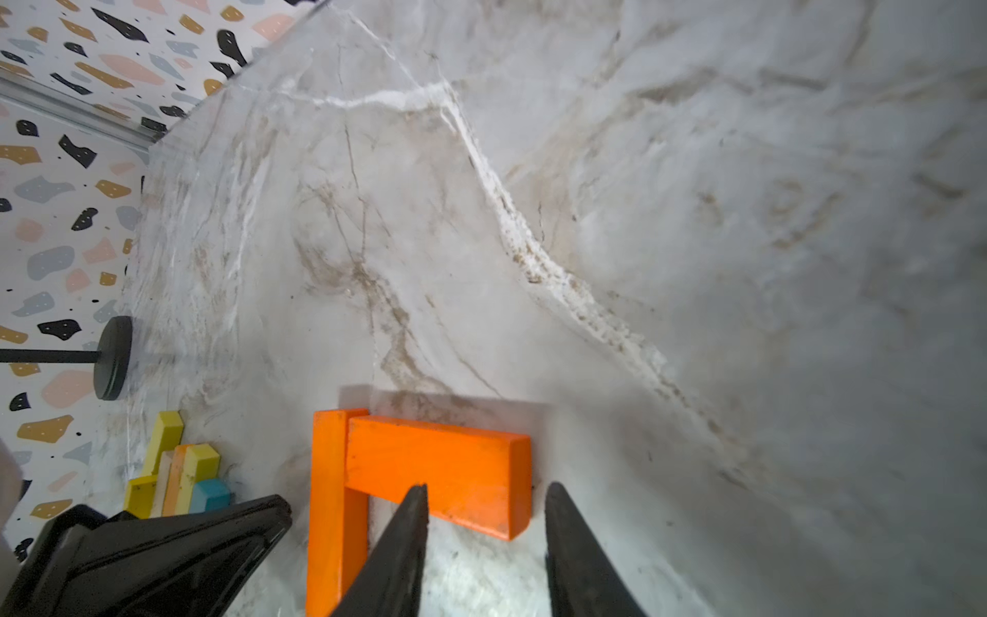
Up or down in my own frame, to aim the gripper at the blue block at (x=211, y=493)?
down
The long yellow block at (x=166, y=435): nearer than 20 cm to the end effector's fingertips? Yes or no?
No
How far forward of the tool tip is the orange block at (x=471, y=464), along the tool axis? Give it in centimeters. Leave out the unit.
2.2
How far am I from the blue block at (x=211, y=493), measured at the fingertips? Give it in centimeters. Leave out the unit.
25.8
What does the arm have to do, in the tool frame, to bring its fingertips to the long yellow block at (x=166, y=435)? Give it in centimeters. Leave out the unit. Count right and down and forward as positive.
(-29.5, 15.2, 16.8)
